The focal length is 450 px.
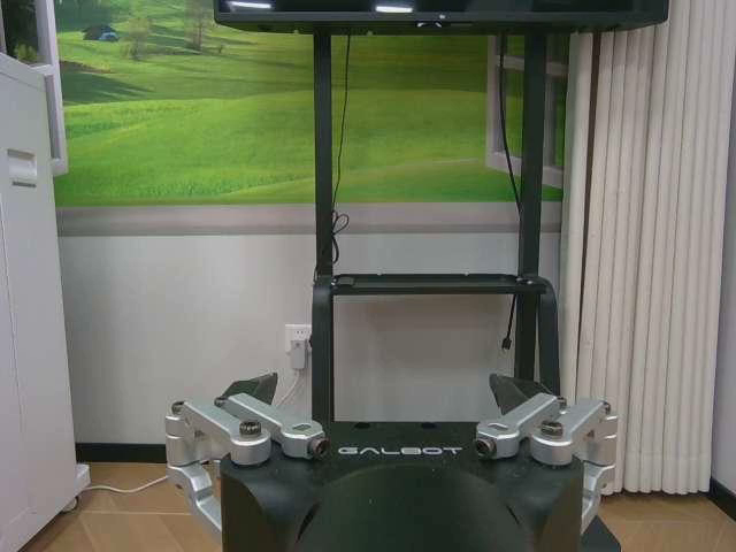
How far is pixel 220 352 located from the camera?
130.9 centimetres

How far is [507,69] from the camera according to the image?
1.172 m

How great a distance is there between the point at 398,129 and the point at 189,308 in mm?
774

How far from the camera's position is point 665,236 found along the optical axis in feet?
3.509

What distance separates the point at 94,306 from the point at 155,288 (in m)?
0.193

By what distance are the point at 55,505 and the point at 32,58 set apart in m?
1.152

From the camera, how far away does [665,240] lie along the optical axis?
3.512 feet

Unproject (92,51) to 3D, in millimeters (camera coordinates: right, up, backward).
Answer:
(-729, 615, -1207)

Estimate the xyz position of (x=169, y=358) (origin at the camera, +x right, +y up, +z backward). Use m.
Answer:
(-0.566, -0.234, -1.318)

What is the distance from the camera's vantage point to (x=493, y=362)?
1277 millimetres

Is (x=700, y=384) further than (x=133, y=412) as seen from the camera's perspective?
No

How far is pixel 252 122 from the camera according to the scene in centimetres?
121.7

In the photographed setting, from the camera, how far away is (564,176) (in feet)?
3.744

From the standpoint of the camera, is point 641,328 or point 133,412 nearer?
point 641,328

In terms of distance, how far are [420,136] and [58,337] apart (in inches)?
40.10

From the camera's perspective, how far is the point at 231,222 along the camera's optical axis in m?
1.255

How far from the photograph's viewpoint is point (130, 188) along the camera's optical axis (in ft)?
4.110

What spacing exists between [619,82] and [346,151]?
0.675 meters

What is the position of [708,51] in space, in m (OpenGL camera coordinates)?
(0.793, 0.520, -1.024)

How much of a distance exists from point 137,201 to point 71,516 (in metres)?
0.828
